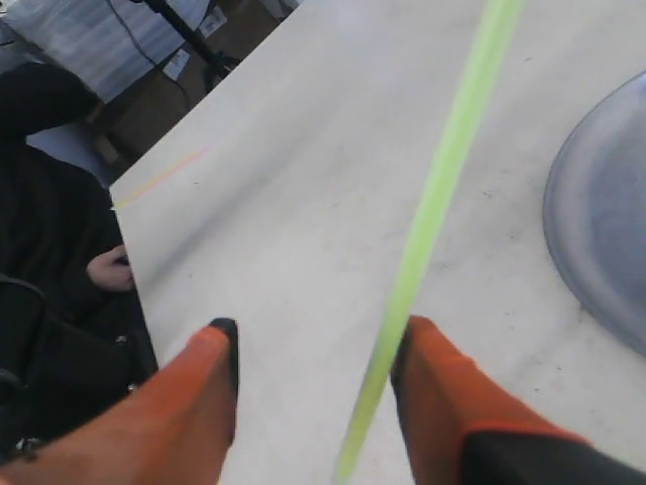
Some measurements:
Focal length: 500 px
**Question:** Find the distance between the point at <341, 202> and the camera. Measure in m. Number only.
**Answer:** 0.520

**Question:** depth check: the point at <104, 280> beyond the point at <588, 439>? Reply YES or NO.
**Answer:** YES

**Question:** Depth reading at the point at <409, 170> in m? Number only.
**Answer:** 0.492

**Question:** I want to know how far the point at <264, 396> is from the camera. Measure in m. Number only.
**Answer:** 0.425

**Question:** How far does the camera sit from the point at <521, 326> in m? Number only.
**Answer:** 0.340

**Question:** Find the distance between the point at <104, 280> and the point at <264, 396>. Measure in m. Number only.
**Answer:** 0.431

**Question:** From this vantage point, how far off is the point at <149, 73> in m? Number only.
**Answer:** 1.912

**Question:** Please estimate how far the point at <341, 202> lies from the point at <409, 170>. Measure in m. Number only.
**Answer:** 0.078

